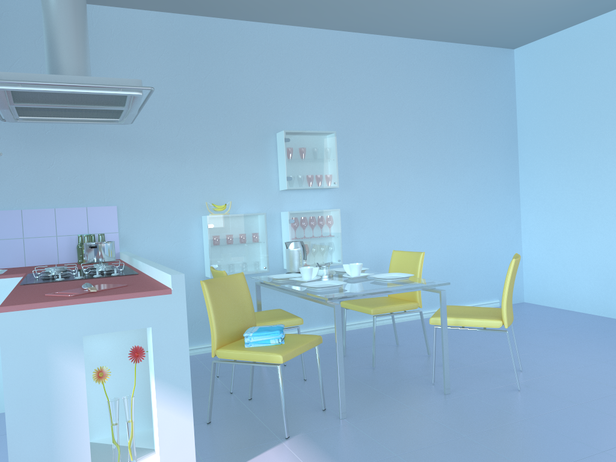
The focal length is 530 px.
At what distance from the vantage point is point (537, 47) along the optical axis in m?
4.98

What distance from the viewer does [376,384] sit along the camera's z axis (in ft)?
10.0

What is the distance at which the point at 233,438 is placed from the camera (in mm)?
2415

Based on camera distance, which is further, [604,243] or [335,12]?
[604,243]

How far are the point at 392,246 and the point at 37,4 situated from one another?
322 cm

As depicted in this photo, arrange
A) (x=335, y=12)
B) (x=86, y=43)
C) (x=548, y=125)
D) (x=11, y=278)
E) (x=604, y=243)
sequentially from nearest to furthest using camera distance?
(x=86, y=43) < (x=11, y=278) < (x=335, y=12) < (x=604, y=243) < (x=548, y=125)

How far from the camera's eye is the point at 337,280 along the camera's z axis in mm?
3169

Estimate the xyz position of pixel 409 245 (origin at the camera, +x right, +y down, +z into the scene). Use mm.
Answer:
(907, 126, 4744)

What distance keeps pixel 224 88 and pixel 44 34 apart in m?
1.58

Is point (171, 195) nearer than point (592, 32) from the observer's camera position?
Yes

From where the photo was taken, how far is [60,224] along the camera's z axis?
356 cm

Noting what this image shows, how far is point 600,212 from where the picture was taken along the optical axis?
4.45 m

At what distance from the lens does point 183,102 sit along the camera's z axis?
3.91 meters

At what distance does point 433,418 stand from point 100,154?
8.93 ft

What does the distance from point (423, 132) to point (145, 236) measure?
2579 mm

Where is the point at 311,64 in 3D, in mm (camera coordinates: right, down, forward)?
(32, -1351, 4333)

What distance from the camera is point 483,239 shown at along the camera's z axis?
16.7ft

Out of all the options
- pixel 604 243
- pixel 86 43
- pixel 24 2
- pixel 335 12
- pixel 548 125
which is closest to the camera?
pixel 86 43

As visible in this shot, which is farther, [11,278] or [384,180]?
[384,180]

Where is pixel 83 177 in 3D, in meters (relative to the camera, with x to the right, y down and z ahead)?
(-1.52, -0.37, 3.63)

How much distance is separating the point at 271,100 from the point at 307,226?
1029 millimetres

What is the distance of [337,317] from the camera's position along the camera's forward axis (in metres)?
2.55

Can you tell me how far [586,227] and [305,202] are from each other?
8.02 feet
